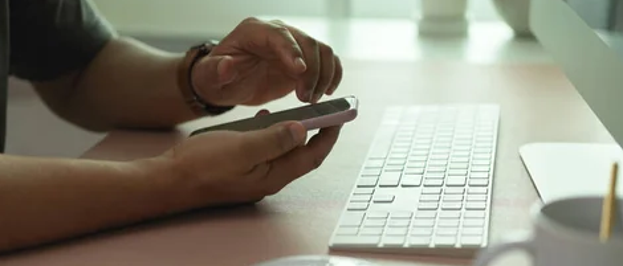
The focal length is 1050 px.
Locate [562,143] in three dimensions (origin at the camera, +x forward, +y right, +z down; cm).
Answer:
(108, 26, 1)

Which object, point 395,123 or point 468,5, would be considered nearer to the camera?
point 395,123

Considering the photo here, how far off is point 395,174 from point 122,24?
1037mm

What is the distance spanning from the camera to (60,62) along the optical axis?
126 cm

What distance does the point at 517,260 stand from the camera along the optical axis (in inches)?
30.6

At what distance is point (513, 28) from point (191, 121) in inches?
26.7

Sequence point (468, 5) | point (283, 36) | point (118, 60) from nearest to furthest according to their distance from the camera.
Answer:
1. point (283, 36)
2. point (118, 60)
3. point (468, 5)

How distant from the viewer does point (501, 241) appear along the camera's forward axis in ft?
1.82

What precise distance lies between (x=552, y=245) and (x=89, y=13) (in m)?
0.85

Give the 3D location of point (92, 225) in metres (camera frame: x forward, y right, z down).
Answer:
(0.84, -0.18, 0.07)

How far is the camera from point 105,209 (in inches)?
33.2

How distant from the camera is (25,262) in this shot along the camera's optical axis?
0.80 metres

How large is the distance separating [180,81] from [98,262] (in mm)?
407

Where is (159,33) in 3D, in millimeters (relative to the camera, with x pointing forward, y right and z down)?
(1831, -266, -174)

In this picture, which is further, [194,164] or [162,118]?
[162,118]

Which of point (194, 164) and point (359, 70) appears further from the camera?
point (359, 70)

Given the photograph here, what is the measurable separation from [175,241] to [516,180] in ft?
1.09

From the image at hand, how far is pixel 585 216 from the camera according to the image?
1.93 feet

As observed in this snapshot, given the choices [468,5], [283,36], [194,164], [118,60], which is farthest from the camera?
[468,5]

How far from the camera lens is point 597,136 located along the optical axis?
44.0 inches

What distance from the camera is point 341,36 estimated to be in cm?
169

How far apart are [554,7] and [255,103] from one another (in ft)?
1.11

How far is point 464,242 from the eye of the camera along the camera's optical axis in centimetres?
80
